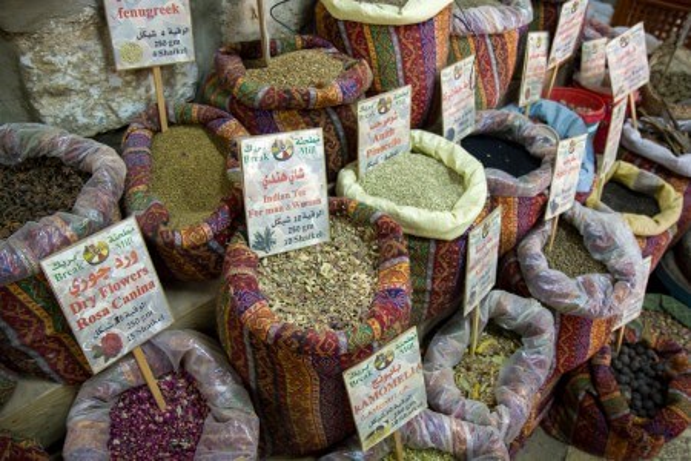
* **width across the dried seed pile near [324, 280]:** 22 centimetres
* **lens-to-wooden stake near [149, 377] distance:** 168 centimetres
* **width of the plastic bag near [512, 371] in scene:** 25 centimetres
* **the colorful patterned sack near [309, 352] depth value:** 156 centimetres
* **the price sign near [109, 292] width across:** 17 centimetres
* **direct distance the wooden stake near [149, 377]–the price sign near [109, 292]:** 21 centimetres
